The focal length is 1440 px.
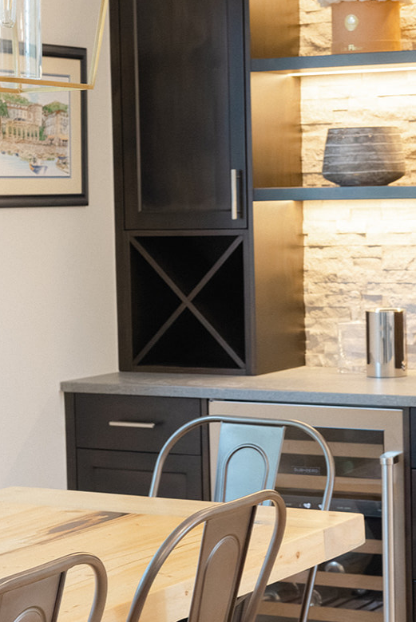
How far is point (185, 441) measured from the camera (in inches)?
167

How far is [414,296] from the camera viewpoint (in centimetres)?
450

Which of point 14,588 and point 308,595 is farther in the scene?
point 308,595

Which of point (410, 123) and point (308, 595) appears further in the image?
point (410, 123)

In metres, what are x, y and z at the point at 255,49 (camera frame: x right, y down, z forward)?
(0.15, -0.80, 4.37)

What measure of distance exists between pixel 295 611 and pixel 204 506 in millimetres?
1161

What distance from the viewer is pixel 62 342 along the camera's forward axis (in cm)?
442

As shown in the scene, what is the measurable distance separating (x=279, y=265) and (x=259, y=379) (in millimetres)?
414

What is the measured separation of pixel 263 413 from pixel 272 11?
1280 millimetres

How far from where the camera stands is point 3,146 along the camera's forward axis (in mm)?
4127

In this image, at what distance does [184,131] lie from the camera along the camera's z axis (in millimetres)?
4473

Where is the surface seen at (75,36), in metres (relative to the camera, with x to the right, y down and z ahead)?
(-0.41, -0.84, 4.42)

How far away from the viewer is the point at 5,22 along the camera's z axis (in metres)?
2.39

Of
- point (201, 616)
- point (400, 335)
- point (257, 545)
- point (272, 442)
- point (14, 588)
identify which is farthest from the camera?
point (400, 335)

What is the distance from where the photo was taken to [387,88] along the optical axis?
4.51 metres

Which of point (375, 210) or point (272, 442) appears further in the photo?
point (375, 210)

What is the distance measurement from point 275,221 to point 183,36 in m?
0.64

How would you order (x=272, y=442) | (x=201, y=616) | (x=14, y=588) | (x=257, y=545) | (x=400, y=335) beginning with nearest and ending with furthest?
(x=14, y=588) < (x=201, y=616) < (x=257, y=545) < (x=272, y=442) < (x=400, y=335)

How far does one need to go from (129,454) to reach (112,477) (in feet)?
0.33

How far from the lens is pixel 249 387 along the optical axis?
4.14 metres

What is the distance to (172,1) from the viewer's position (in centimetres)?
447

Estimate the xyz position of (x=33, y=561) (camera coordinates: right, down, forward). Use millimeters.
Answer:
(-314, 454, 2594)

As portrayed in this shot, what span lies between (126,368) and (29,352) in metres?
0.45
